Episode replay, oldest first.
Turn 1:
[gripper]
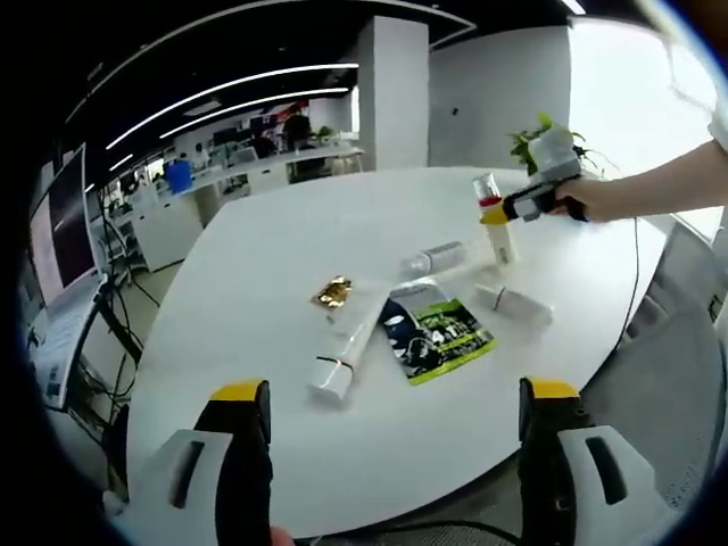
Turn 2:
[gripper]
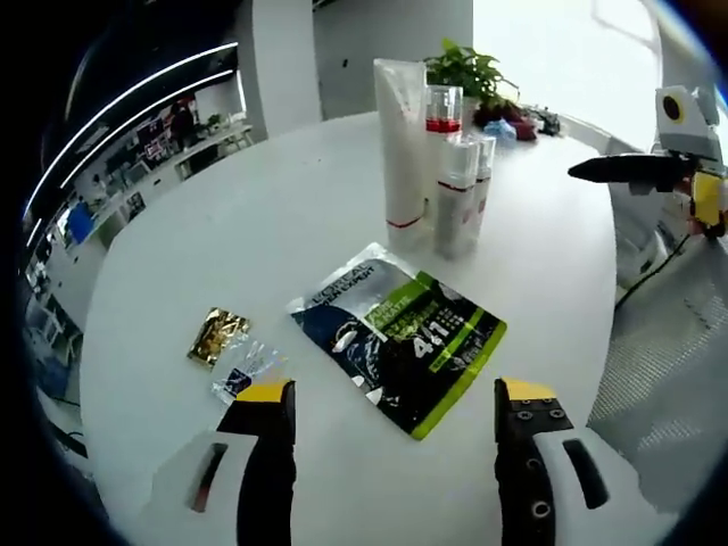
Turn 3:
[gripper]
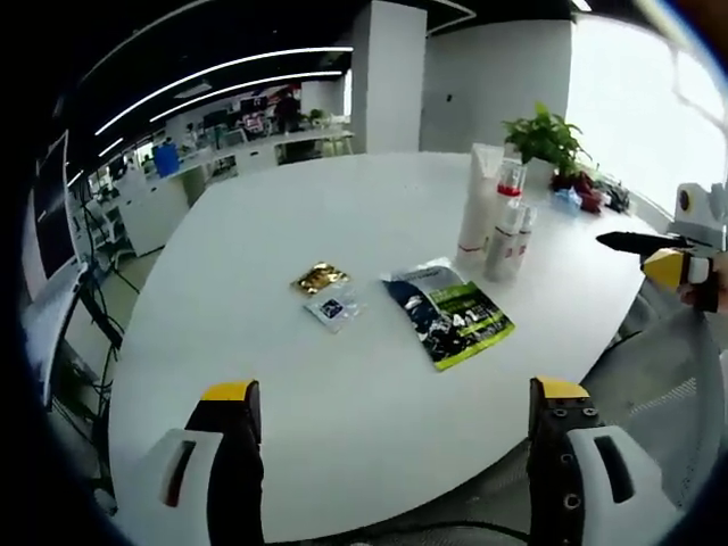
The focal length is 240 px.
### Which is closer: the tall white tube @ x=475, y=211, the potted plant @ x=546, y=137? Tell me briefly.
It looks like the tall white tube is nearer.

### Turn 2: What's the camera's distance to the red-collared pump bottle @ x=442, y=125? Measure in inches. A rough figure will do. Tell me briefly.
The camera is 8 inches from the red-collared pump bottle @ x=442, y=125.

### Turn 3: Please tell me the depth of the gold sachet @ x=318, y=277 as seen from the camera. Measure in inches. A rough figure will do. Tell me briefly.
13 inches or so.

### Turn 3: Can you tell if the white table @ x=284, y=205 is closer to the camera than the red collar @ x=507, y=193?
No.

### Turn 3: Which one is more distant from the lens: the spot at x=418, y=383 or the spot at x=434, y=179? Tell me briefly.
The spot at x=434, y=179 is the farther one.

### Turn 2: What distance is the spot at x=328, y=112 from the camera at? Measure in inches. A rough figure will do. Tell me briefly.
107 inches.

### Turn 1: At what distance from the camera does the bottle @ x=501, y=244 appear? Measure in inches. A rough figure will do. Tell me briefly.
Around 14 inches.

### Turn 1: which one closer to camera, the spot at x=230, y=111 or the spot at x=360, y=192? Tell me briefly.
The spot at x=360, y=192, by the look of it.

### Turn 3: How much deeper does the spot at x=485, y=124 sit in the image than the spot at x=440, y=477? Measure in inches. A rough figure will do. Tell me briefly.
84 inches behind.

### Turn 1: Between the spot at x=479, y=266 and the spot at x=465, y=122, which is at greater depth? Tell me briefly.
Farther: the spot at x=465, y=122

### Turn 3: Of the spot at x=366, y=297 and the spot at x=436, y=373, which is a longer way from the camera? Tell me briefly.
The more distant is the spot at x=366, y=297.

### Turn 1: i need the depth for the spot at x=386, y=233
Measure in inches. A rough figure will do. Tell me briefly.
The spot at x=386, y=233 sits about 21 inches away.

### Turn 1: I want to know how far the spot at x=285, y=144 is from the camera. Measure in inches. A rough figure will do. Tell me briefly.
Somewhere near 141 inches.

